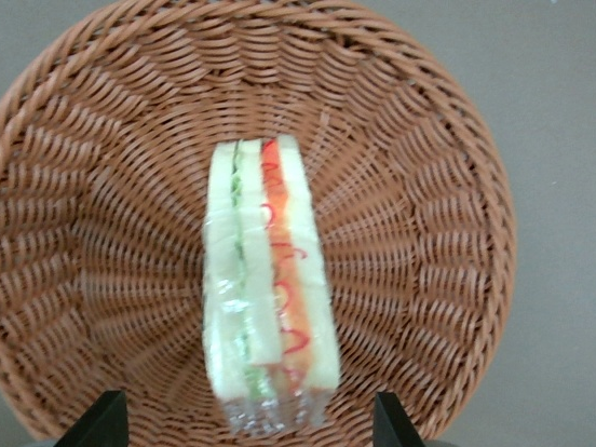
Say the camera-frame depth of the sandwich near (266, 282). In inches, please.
6.8 in
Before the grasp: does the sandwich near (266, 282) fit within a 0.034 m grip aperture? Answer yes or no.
no
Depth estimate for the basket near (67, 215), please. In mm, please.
251 mm
